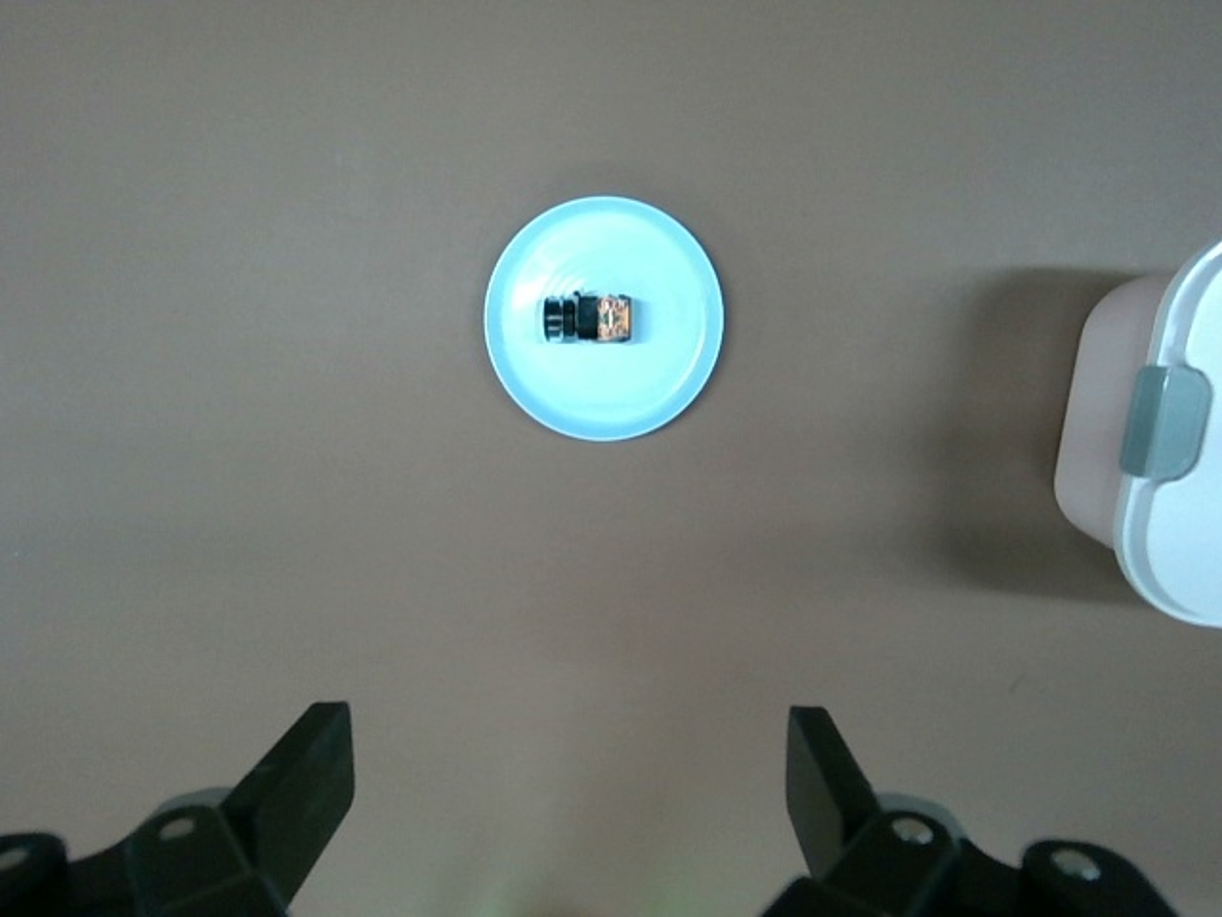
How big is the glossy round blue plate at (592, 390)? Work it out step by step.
Actual size ≈ 18.5 cm
Edges: (604, 197), (604, 440)
Size in the image = 440 - 197 = 243 px
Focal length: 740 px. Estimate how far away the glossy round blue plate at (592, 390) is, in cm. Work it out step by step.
Distance = focal length · actual size / size in the image = 740 · 18.5 / 243 = 56.3 cm
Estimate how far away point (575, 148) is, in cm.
56.7
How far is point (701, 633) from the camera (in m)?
0.63
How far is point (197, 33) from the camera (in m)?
0.57
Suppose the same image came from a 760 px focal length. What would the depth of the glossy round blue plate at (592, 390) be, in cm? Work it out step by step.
Distance = focal length · actual size / size in the image = 760 · 18.5 / 243 = 57.9 cm
